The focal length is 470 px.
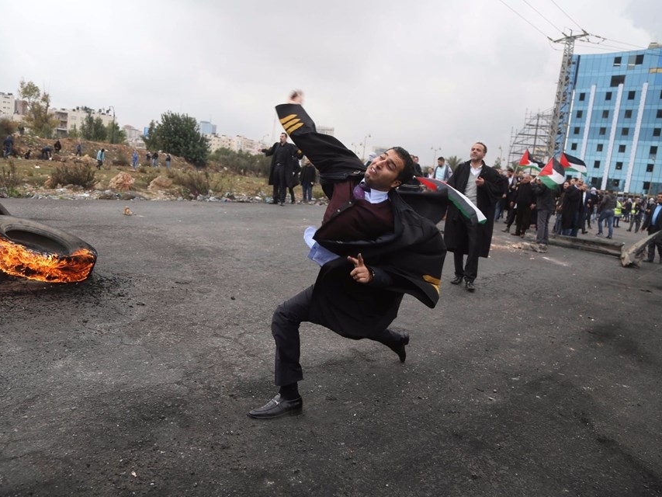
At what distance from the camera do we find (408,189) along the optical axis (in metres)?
3.41

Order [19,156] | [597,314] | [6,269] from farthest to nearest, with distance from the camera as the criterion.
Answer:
[19,156] > [597,314] > [6,269]

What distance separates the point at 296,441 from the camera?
108 inches

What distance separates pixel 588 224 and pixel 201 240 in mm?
22056

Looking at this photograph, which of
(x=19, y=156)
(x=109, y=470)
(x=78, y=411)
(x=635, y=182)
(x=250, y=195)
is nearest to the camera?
(x=109, y=470)

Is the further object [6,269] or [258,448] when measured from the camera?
[6,269]

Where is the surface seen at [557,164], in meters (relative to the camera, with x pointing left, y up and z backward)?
(-5.77, 2.15, -12.13)

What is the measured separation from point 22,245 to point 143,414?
300cm

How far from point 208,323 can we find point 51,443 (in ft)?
6.67

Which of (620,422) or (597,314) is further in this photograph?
(597,314)

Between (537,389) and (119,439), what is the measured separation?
3.16 metres

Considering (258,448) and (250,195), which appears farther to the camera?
(250,195)

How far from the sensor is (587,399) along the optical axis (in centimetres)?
382

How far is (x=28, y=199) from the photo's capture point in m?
11.3

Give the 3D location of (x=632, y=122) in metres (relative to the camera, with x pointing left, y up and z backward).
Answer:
(-45.25, 18.92, -71.60)

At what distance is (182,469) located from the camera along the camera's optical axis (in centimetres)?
237

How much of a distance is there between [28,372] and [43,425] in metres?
0.74

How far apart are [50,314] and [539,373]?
14.4 feet

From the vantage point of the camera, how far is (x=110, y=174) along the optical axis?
24.4m

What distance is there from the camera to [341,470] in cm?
254

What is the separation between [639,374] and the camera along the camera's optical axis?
14.7ft

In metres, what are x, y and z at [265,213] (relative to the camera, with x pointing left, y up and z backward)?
(1.90, 1.01, -13.46)

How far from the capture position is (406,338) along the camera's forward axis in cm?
394
